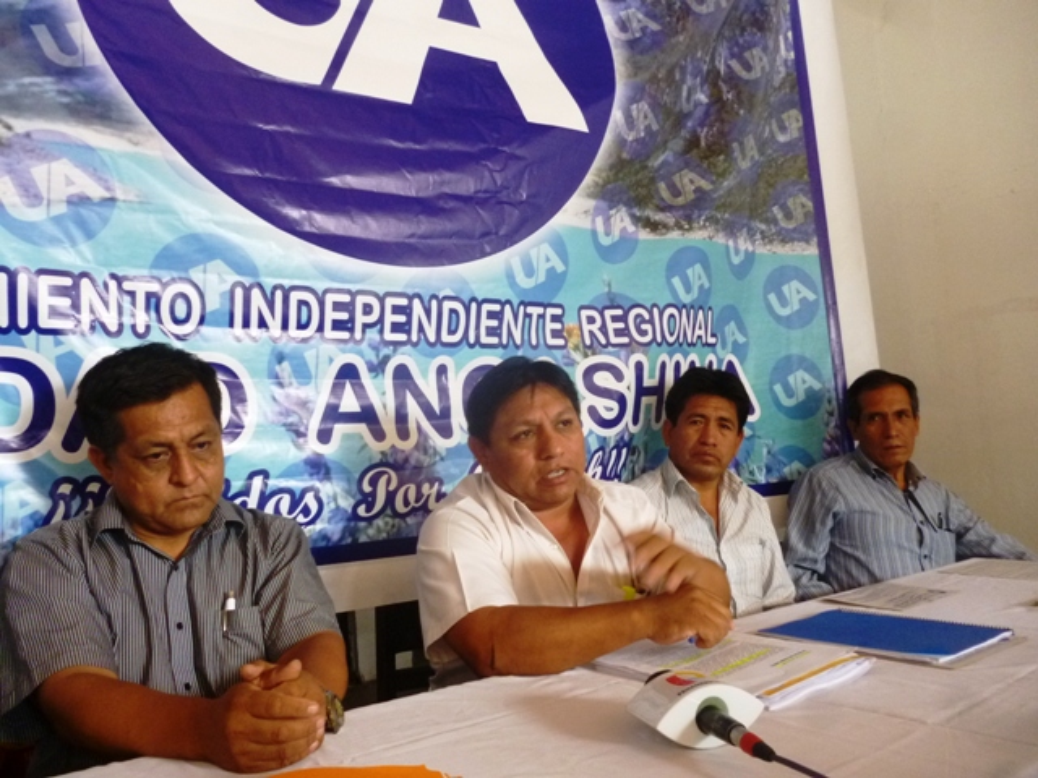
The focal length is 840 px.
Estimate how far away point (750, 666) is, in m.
1.170
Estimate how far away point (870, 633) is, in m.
1.288
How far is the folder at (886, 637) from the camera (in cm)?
129.4
